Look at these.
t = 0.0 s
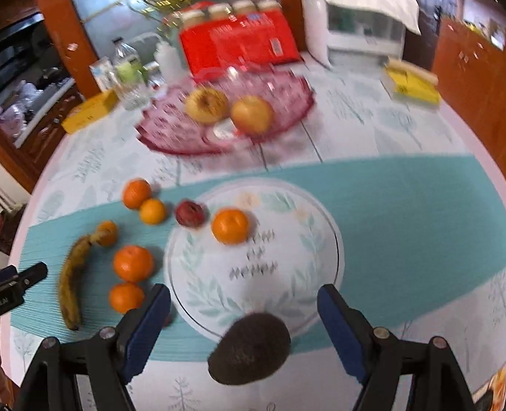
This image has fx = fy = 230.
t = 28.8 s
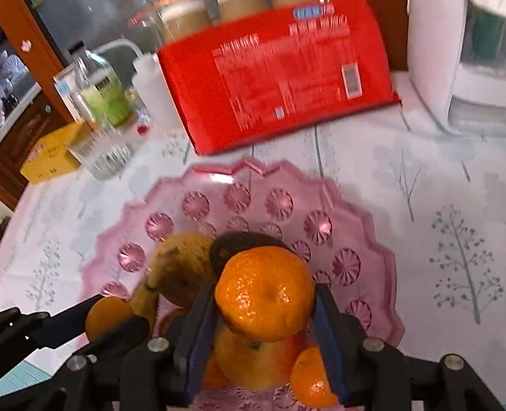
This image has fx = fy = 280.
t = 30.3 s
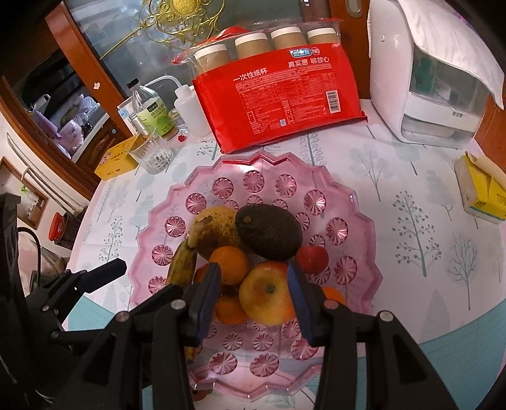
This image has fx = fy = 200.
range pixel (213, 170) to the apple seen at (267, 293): 6.7 in
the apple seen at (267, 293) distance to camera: 6.4 in
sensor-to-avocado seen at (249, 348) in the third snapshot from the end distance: 5.6 in
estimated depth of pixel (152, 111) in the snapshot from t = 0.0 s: 13.2 in
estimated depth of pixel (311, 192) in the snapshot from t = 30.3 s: 8.4 in
